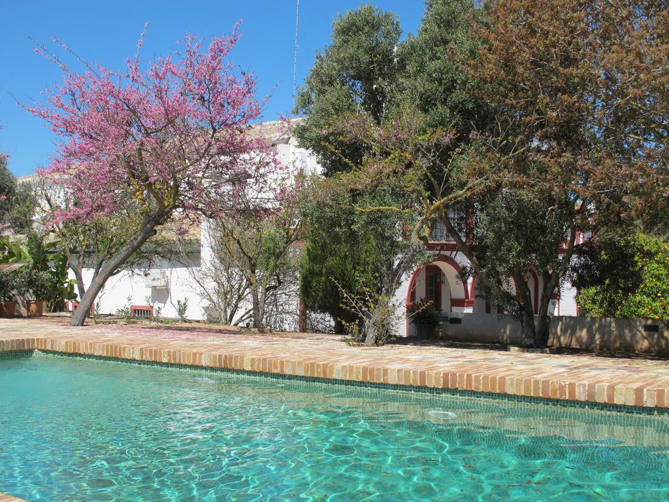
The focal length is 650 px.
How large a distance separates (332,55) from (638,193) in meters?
7.46

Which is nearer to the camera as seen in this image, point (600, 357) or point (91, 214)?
point (600, 357)

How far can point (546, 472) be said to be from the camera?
16.0 ft

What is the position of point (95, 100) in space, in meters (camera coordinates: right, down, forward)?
(-4.93, -3.10, 13.37)

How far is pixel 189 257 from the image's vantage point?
899 inches

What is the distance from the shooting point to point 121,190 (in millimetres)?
14523

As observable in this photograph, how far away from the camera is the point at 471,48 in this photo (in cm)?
1224

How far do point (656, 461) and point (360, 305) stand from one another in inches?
360

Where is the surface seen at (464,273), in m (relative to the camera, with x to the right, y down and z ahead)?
(3.11, 0.54, 15.59)

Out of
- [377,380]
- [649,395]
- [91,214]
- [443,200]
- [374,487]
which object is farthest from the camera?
[91,214]

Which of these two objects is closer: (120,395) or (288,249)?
(120,395)

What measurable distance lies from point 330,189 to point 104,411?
283 inches

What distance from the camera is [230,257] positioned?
63.6 feet

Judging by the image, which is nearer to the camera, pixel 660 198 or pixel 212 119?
pixel 660 198

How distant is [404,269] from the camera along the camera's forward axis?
1240 cm

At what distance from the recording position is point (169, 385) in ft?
27.4

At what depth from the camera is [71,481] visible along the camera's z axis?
15.3ft

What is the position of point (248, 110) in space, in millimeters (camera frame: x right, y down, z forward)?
(-1837, -2996, 13891)

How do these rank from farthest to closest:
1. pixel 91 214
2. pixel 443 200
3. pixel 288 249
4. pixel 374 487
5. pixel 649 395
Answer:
pixel 288 249, pixel 91 214, pixel 443 200, pixel 649 395, pixel 374 487

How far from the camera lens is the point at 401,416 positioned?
6.61 meters

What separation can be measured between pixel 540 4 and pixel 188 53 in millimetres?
7050

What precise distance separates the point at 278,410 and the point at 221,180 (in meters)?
8.35

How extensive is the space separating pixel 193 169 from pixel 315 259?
5969mm
